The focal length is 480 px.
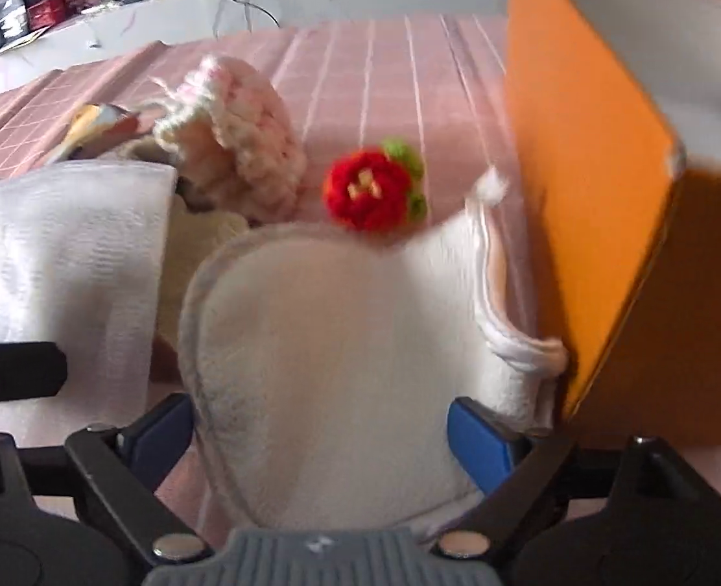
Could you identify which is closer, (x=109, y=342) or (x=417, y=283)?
(x=109, y=342)

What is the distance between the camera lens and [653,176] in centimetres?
8.2

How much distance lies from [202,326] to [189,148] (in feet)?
0.349

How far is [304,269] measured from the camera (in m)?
0.160

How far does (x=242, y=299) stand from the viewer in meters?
0.151

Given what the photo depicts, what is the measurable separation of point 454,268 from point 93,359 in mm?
131

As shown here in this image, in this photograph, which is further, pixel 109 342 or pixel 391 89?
pixel 391 89

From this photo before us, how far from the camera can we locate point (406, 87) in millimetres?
347

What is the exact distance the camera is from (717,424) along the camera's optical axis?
130 mm

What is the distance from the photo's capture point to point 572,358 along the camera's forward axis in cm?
13.8

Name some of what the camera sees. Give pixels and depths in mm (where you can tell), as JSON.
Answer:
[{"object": "white towelling mitt", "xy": [344, 347], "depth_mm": 155}, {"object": "orange box", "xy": [590, 217], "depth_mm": 128}, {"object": "mesh cloth", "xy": [65, 256]}]

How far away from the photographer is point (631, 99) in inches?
3.61

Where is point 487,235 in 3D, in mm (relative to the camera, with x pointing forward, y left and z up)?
(167, -45, 20)

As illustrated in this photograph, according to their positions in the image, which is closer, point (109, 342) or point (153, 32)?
point (109, 342)

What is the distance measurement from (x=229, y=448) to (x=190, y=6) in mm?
1557

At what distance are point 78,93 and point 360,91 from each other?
334mm

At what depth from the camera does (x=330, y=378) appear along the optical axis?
15.1cm

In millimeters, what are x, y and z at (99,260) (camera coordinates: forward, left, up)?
(150, 90, 11)
